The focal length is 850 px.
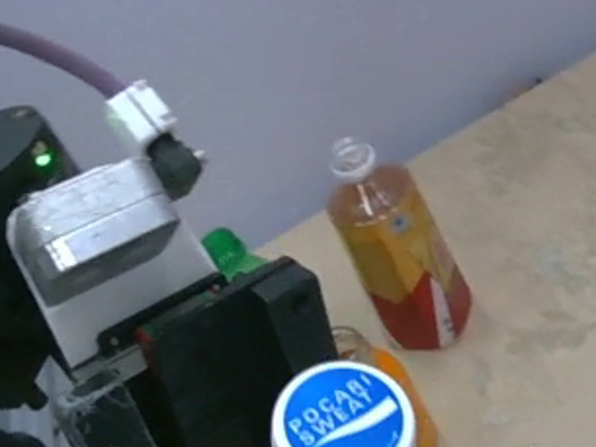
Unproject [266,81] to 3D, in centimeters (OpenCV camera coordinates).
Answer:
(-2.8, -13.2, 79.6)

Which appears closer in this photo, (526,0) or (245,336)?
(245,336)

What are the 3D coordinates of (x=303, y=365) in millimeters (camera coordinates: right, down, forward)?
(2, 50, 296)

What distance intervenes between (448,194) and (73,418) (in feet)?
1.888

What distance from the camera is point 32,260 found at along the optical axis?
24.9cm

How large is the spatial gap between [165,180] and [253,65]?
1.761 ft

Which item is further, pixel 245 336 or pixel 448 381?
pixel 448 381

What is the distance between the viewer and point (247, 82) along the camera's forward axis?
31.16 inches

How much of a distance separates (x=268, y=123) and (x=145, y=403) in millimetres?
549

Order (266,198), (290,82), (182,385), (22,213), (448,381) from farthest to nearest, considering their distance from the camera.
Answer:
(266,198) > (290,82) > (448,381) > (182,385) > (22,213)

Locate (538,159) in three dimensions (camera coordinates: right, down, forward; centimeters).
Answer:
(21.9, -5.8, 76.7)

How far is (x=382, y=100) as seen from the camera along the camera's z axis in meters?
0.841

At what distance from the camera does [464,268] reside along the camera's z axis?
705 mm

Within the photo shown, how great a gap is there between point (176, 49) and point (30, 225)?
1.759 feet

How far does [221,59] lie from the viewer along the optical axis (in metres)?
0.774

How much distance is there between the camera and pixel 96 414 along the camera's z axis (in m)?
0.258

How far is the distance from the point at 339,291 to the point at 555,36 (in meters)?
0.356

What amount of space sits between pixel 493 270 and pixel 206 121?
0.300 m

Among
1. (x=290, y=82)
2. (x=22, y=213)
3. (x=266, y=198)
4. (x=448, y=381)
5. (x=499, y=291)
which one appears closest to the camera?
(x=22, y=213)

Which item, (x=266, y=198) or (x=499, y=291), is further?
(x=266, y=198)

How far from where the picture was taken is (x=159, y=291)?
28.9 centimetres

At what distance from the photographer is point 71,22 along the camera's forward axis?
0.723 metres

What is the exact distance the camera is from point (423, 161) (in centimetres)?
83.9
